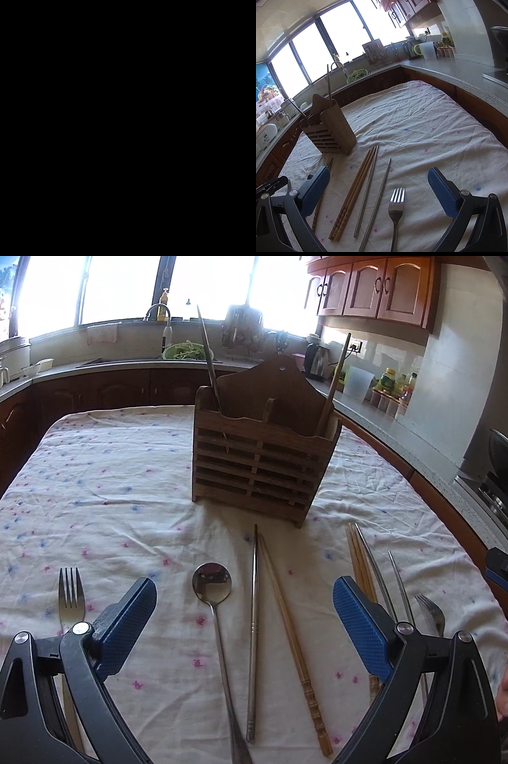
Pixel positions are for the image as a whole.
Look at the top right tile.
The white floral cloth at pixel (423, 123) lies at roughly 12 in from the camera.
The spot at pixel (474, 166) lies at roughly 6 in from the camera.
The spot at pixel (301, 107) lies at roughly 58 in from the camera.
